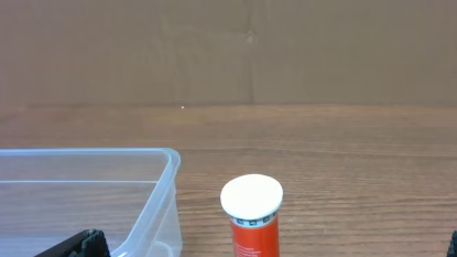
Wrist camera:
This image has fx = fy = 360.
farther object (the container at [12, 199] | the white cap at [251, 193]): The container
